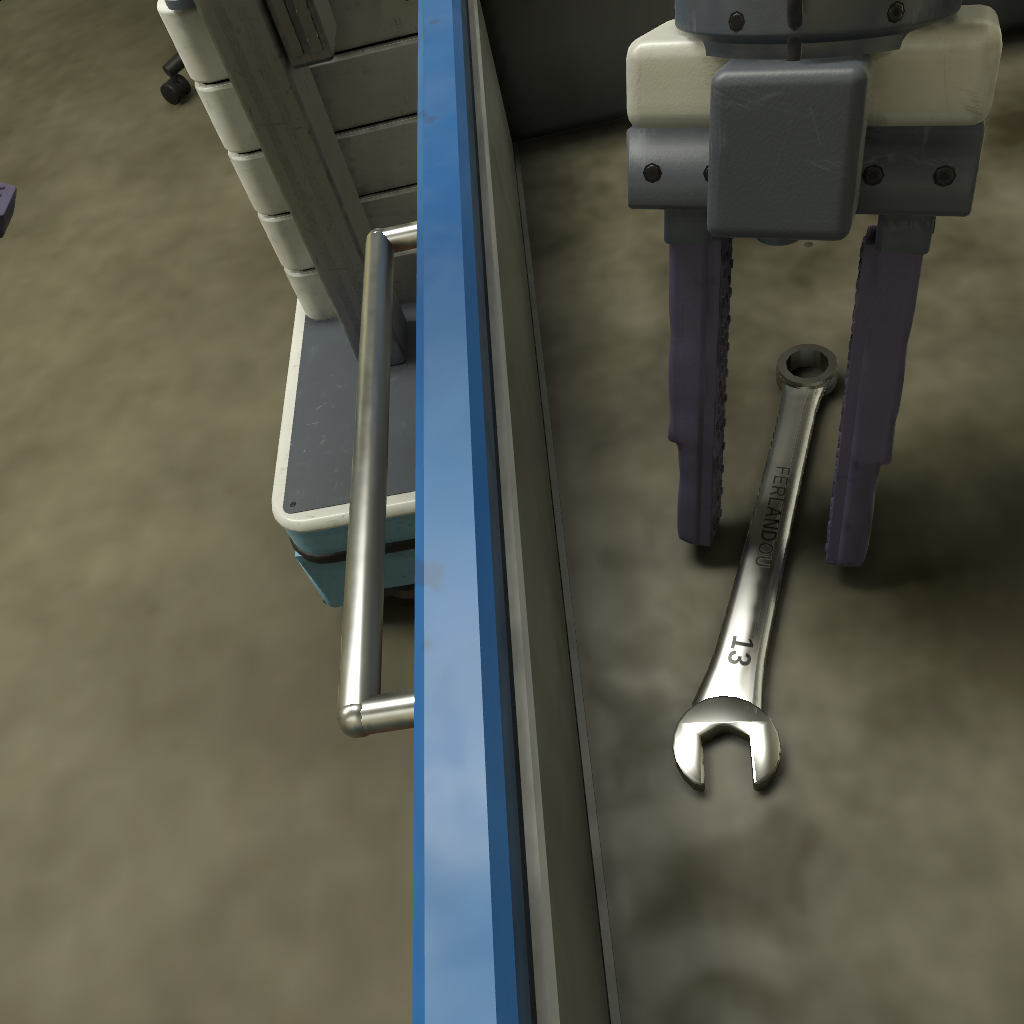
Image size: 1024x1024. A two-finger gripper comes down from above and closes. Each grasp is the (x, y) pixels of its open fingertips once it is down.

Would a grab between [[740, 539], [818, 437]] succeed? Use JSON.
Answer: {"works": false, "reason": "too_narrow"}

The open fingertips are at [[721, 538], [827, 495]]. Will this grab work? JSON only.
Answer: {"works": false, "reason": "slips"}

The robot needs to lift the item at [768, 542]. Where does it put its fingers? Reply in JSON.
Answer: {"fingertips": [[712, 534], [825, 553]]}

